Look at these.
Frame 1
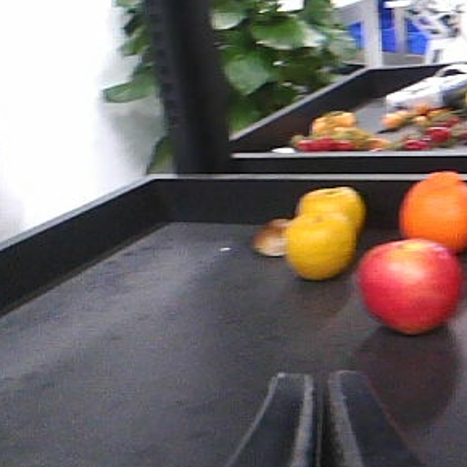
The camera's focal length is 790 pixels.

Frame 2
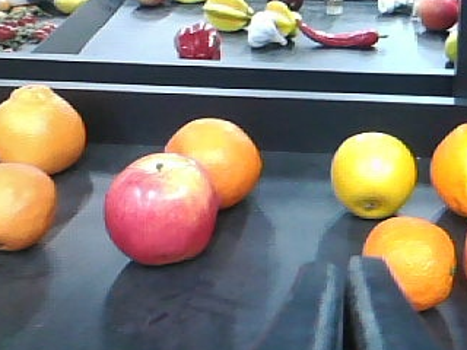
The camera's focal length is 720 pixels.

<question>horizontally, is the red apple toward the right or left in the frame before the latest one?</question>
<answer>right</answer>
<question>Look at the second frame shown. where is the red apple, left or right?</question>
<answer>left</answer>
